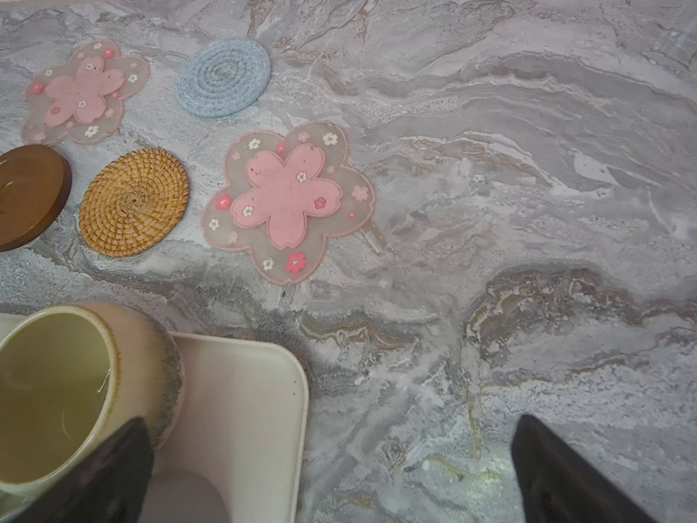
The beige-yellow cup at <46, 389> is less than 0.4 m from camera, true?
Yes.
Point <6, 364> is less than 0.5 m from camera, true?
Yes.
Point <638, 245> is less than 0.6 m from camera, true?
Yes.
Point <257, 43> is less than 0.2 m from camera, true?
No.
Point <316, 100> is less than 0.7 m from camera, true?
Yes.
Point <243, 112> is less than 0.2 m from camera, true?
No.
